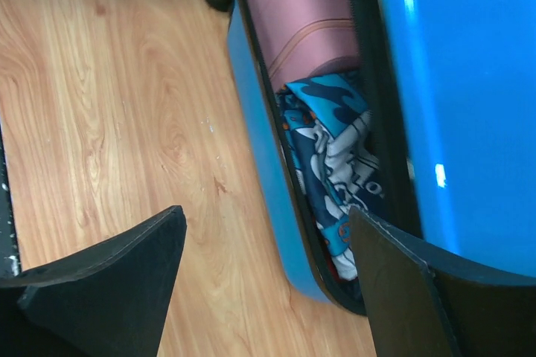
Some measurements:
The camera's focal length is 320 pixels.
Compared with the jaws, the cloth at (x=323, y=105) is further to the right in the image.
To line up with the pink bag at (x=305, y=31), the gripper should sidestep right.
In this shot, the vertical image direction of the pink bag at (x=305, y=31) with respect to the cloth at (x=323, y=105) is up.
